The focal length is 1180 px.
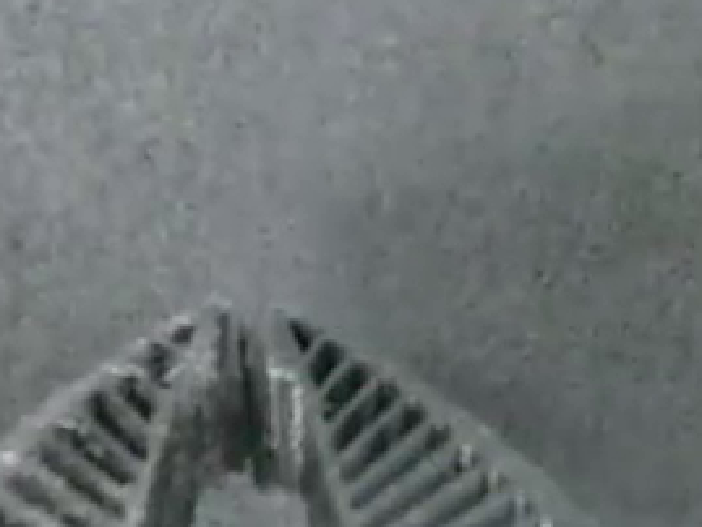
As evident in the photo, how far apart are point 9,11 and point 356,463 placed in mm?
79

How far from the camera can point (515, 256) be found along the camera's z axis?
0.148m

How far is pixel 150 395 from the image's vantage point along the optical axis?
11.4 centimetres

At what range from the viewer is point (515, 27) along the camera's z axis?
0.147 metres

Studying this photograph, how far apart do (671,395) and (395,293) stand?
3.6 cm

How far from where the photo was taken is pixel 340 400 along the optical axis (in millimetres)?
118

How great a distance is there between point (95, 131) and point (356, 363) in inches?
2.07

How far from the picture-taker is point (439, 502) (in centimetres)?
10.0

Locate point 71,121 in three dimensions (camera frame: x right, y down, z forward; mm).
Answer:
(-36, -18, 150)

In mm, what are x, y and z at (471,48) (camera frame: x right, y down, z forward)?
(15, -27, 148)

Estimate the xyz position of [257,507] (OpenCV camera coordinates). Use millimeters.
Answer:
(-12, 30, 149)

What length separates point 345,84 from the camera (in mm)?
148

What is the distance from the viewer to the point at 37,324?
0.492 ft

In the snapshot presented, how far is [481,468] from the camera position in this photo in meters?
0.103

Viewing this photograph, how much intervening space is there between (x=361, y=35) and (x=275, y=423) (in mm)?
53

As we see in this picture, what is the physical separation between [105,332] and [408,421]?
0.053m

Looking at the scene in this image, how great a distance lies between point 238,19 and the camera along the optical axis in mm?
149

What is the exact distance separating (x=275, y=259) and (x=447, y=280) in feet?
0.071
